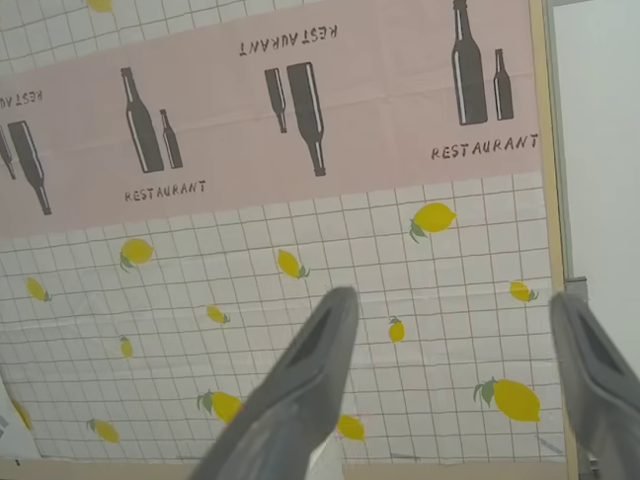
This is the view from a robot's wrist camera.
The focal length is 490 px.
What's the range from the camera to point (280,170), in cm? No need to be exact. Point (280,170) sits about 90 centimeters away.
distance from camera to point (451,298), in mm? 830 millimeters.
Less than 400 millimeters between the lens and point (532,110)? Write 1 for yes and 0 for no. 0
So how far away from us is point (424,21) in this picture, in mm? 752 millimeters.
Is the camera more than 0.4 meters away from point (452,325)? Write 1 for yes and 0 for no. 1
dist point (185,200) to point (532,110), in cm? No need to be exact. About 65 centimeters apart.
